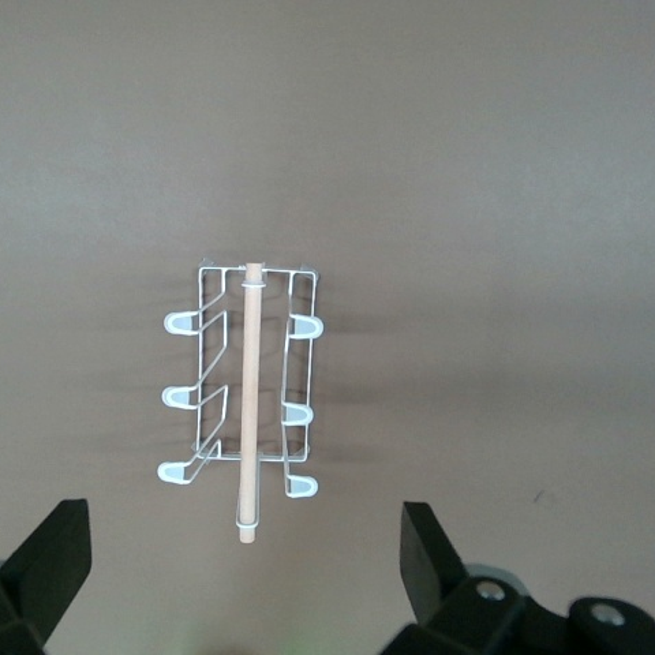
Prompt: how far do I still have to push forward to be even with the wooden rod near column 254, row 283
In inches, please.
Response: 11.1

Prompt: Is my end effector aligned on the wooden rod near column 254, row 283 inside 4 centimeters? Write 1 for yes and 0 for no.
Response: 0

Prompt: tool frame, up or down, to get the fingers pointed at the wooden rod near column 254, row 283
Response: up

